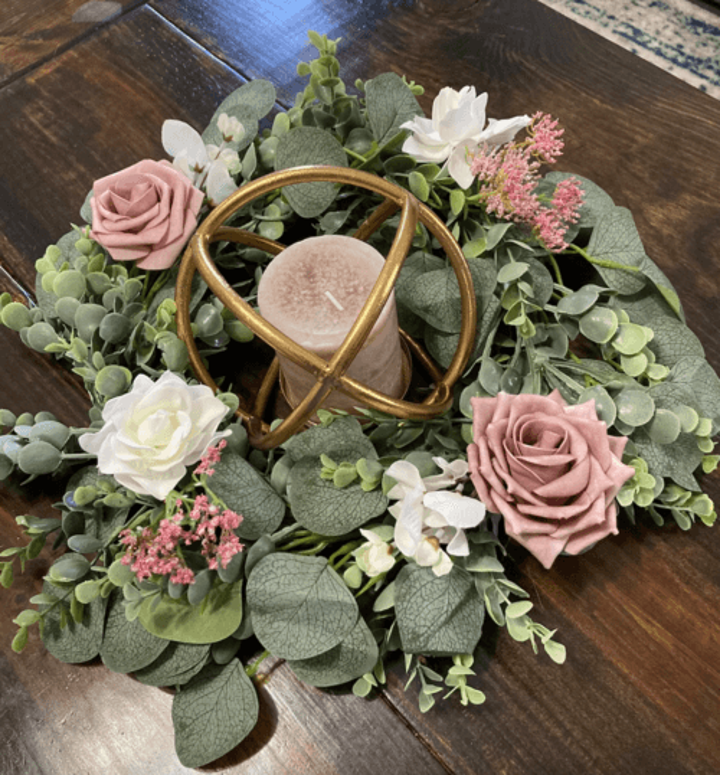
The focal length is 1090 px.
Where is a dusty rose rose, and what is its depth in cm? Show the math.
Pixel: (546, 471)
Edges: (490, 398), (599, 538)
Apparent span = sqrt((599 - 490)**2 + (538 - 398)**2) = 177 px
True span ~ 8.9 cm
Depth = focal length * true span / apparent span = 1090 * 8.9 / 177 = 54.8 cm
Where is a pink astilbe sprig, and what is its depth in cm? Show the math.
Pixel: (523, 180)
Edges: (509, 143), (562, 249)
Apparent span = sqrt((562 - 509)**2 + (249 - 143)**2) = 119 px
True span ~ 7.0 cm
Depth = focal length * true span / apparent span = 1090 * 7.0 / 119 = 64.1 cm
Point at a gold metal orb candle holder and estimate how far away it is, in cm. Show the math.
Pixel: (360, 324)
Edges: (179, 272), (473, 339)
Apparent span = sqrt((473 - 179)**2 + (339 - 272)**2) = 302 px
True span ~ 15.9 cm
Depth = focal length * true span / apparent span = 1090 * 15.9 / 302 = 57.4 cm
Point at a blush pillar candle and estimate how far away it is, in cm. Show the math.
Pixel: (330, 313)
Edges: (298, 242), (392, 396)
Apparent span = sqrt((392 - 298)**2 + (396 - 242)**2) = 180 px
True span ~ 10.0 cm
Depth = focal length * true span / apparent span = 1090 * 10.0 / 180 = 60.6 cm
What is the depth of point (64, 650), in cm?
60.5
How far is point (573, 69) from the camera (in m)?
0.823
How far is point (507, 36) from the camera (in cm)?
85.8
